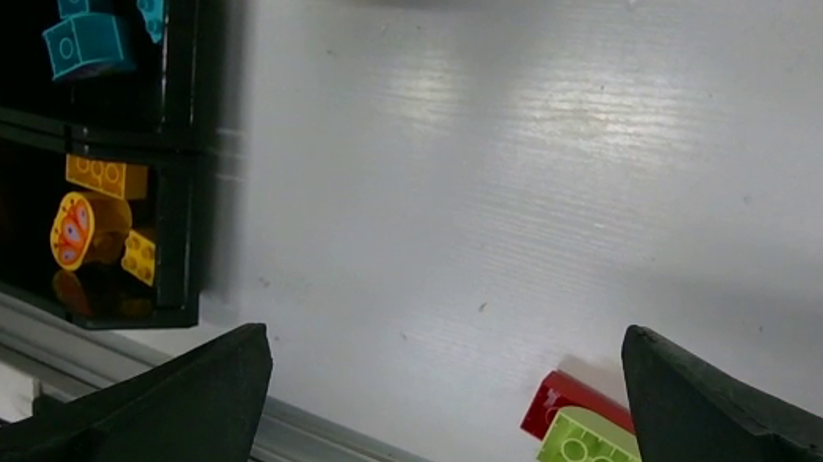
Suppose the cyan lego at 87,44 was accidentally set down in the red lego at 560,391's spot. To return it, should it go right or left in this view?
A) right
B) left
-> B
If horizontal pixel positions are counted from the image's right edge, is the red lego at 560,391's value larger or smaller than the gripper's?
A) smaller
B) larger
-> A
